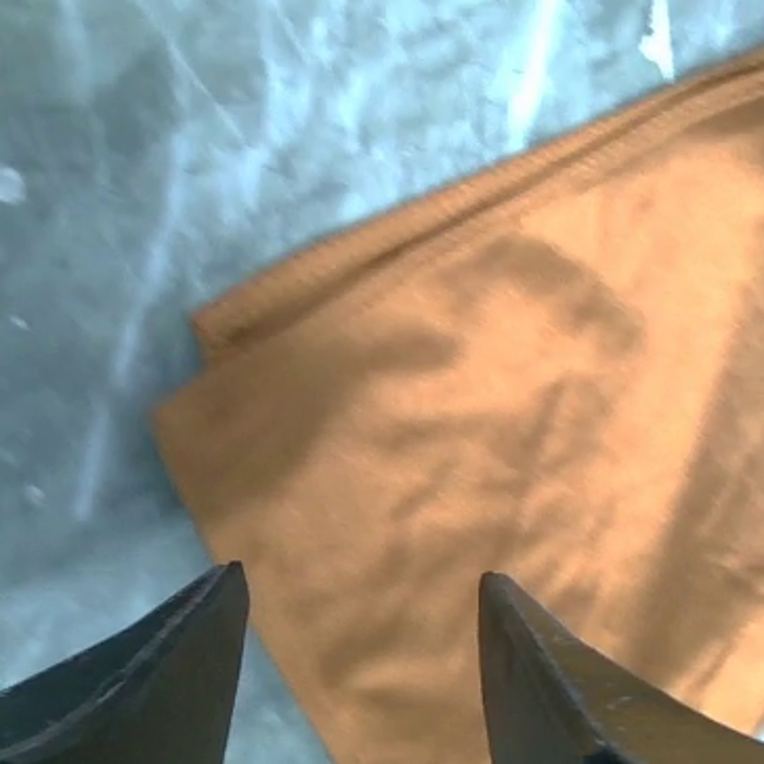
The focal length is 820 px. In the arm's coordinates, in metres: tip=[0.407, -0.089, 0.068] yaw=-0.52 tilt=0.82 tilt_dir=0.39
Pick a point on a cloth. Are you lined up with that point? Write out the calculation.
Cloth: at (578, 372)
Where the gripper would land if lowered vertically: (239, 515)
Offset right in the picture ≈ 0.106 m
Offset up in the picture ≈ 0.028 m
Picture right, in the arm's axes = (cos(yaw), sin(yaw)) = (cos(-0.52), sin(-0.52)) = (0.868, -0.497)
Picture up, in the arm's axes = (-sin(yaw), cos(yaw)) = (0.497, 0.868)
Move = offset right · picture right + offset up · picture up = 0.106 · (0.868, -0.497) + 0.028 · (0.497, 0.868) = (0.106, -0.028) m
Goal = tip + move = (0.407, -0.089) + (0.106, -0.028) = (0.513, -0.117) m
Length of the move = √(0.106² + (-0.028)²) = 0.110 m
Lined up (within 0.02 m)? 0.110 ≥ 0.02, so no
